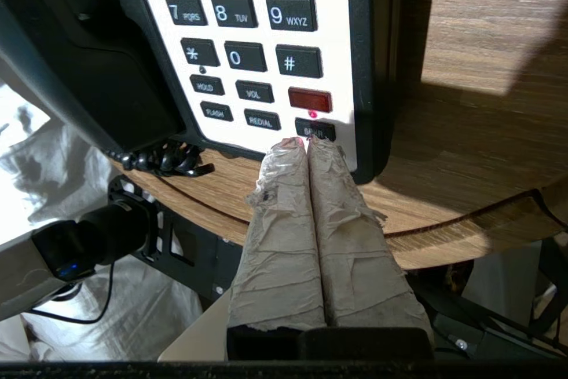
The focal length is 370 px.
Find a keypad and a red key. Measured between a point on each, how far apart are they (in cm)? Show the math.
Keypad: pixel (248, 54), depth ≈ 12.4 cm
Red key: pixel (310, 99), depth ≈ 12.5 cm
Difference in the image plane ≈ 2.6 cm
Depth difference = 12.5 - 12.4 = 0.1 cm
Total distance = √(difference in the image plane² + depth difference²) = √(2.6² + 0.1²) = 2.6 cm
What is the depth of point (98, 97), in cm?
14.7
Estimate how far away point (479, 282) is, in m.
0.56
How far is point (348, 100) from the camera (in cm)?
11.9
